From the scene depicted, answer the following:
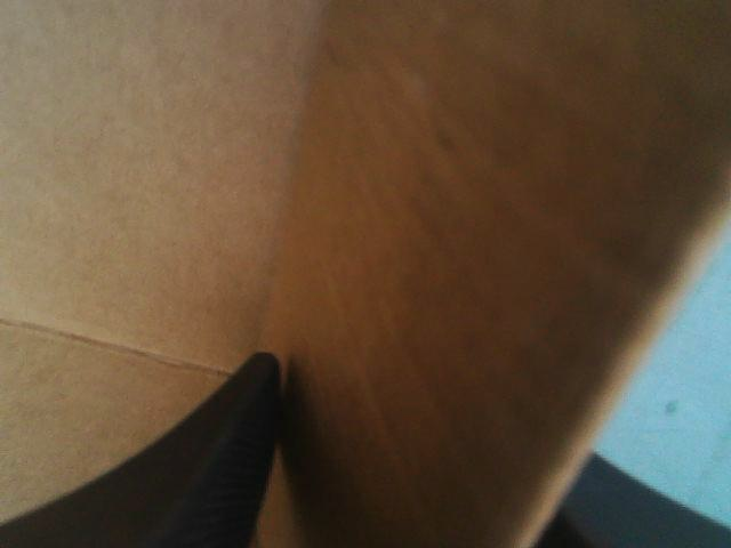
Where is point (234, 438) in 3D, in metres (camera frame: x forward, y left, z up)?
(0.087, 0.020, -0.029)

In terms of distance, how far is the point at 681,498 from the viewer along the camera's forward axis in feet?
0.595

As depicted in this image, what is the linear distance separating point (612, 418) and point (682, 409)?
22mm

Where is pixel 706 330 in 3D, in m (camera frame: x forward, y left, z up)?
(0.181, -0.108, -0.026)

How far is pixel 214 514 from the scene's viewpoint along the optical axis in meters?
0.065

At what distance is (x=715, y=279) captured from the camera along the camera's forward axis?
0.592 feet

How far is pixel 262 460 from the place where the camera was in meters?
0.092

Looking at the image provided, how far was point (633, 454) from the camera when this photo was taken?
0.182 m

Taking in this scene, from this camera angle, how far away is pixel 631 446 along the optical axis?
18.2 cm

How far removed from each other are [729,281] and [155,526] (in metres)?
0.183

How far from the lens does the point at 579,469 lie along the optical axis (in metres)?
0.077

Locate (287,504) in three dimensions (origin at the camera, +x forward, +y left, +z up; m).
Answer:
(0.122, 0.017, -0.055)

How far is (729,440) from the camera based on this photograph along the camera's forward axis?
0.181 metres

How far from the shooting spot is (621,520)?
0.066 metres
